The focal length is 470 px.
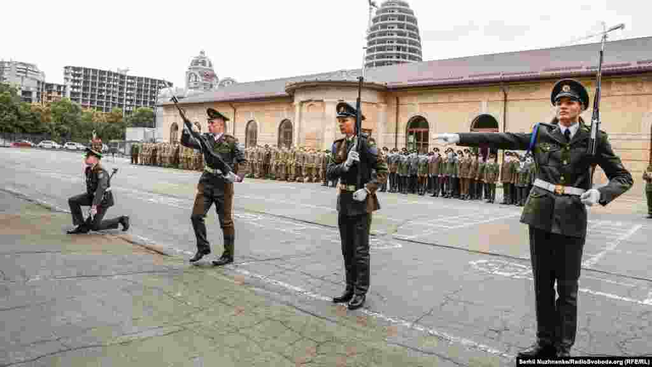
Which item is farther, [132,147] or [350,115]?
[132,147]

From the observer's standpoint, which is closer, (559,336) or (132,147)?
(559,336)

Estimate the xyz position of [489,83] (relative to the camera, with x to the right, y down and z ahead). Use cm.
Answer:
(926, -563, 2641)

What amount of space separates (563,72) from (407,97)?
9.31 m

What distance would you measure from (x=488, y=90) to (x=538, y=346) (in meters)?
25.1

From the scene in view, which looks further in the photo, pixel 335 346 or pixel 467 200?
pixel 467 200

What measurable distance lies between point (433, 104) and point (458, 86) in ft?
6.09

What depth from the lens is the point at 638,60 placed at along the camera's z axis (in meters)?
23.1

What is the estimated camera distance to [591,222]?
1251 centimetres

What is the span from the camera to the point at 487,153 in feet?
66.9

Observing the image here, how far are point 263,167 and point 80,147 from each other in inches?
2516

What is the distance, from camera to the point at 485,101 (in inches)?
1056

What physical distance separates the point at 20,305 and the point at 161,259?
2.31m

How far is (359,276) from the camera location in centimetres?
489

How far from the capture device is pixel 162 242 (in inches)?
307

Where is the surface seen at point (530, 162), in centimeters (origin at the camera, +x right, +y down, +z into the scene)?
(735, -75, 1684)

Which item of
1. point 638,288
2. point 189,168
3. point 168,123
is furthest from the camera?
point 168,123

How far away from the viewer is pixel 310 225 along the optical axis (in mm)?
10312

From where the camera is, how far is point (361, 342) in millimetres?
3840

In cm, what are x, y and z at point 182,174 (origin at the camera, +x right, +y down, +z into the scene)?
(-861, -55, 2805)

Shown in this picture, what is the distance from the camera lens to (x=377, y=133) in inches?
1202

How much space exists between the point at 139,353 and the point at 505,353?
283cm

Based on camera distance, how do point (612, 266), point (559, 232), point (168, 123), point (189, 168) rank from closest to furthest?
point (559, 232) < point (612, 266) < point (189, 168) < point (168, 123)
